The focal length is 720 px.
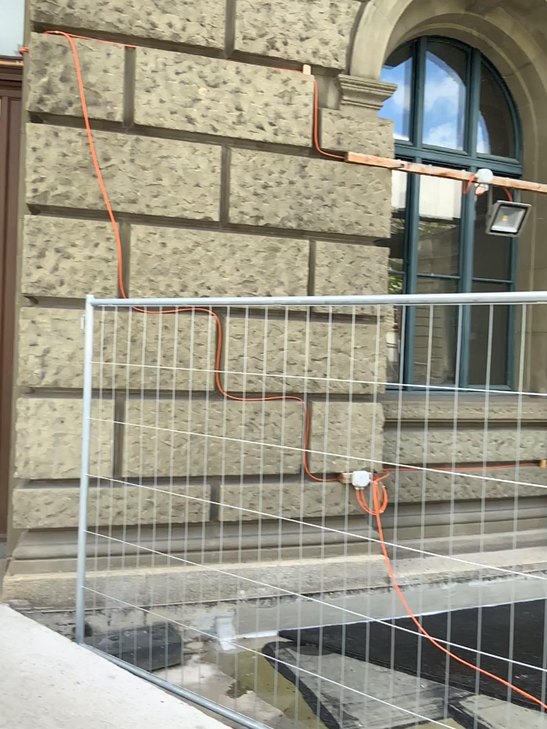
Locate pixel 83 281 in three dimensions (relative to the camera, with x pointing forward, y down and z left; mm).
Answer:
(4100, -470, 1075)

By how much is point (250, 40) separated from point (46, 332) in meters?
2.13

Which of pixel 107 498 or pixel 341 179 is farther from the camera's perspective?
pixel 341 179

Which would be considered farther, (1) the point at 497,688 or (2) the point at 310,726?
(1) the point at 497,688

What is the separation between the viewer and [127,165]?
4.15m

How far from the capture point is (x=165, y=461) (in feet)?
13.9

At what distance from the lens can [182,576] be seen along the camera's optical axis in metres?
4.26

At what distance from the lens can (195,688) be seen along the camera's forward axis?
3666 millimetres

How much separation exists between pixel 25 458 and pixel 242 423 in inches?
49.3

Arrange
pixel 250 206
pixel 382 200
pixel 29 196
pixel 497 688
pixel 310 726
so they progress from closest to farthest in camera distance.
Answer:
pixel 310 726
pixel 497 688
pixel 29 196
pixel 250 206
pixel 382 200

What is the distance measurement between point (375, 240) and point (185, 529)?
2.16 metres

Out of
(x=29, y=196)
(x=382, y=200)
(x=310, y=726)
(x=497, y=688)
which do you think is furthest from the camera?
(x=382, y=200)

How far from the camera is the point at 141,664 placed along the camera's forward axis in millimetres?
3846

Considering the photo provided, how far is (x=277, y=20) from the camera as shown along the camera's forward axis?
14.5 ft

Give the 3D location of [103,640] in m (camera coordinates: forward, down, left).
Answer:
(3.91, 1.49, 0.91)

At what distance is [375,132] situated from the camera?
467 centimetres

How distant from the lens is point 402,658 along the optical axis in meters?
4.11

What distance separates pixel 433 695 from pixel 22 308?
9.85ft

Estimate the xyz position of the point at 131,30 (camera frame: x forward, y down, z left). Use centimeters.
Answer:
(414, -192, 82)

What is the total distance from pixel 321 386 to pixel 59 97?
227cm

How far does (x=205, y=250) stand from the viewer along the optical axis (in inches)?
170

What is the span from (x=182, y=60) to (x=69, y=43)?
0.63 metres

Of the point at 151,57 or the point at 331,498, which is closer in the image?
the point at 151,57
